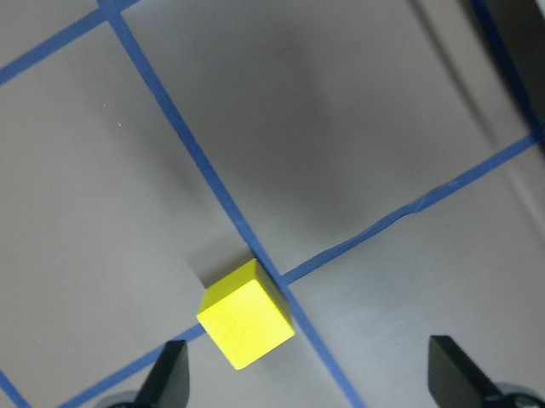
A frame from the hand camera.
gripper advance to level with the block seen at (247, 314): 0.12 m
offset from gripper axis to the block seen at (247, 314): 0.03 m left, 0.03 m down
